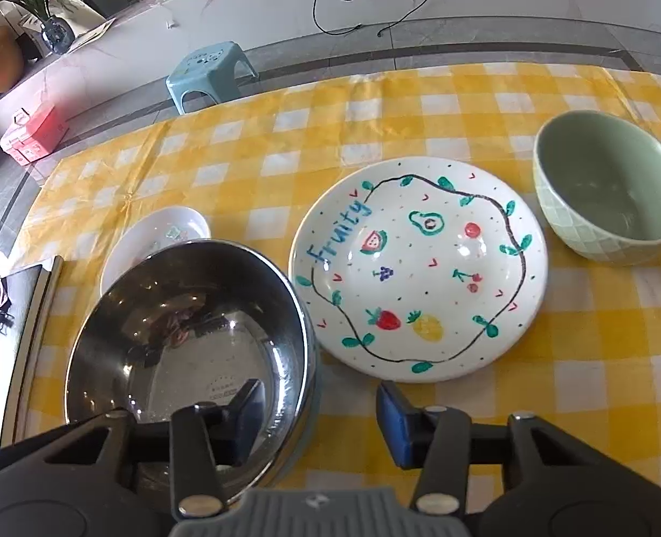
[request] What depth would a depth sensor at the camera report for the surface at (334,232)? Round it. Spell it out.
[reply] Ten inches.
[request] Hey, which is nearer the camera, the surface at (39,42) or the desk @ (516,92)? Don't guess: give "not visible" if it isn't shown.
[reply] The desk @ (516,92).
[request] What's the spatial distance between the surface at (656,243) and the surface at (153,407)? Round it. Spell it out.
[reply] Ten inches.
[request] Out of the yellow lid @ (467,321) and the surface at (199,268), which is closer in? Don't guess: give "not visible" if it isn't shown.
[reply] not visible
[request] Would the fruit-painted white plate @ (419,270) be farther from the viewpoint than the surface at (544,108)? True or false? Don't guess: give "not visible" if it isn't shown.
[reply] False.
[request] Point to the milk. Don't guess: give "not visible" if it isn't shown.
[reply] not visible
